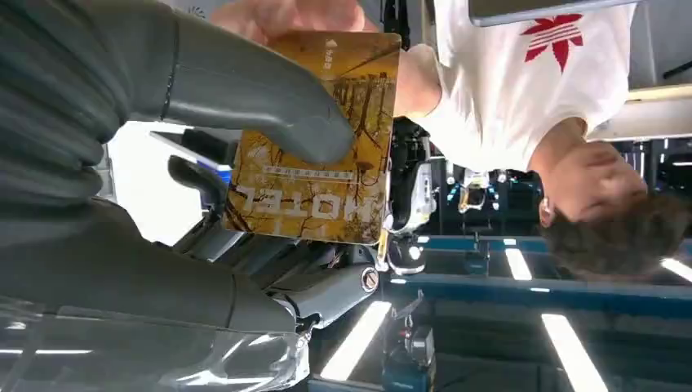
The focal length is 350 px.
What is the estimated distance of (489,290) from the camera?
11.949 ft

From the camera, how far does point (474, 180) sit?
12.538 feet
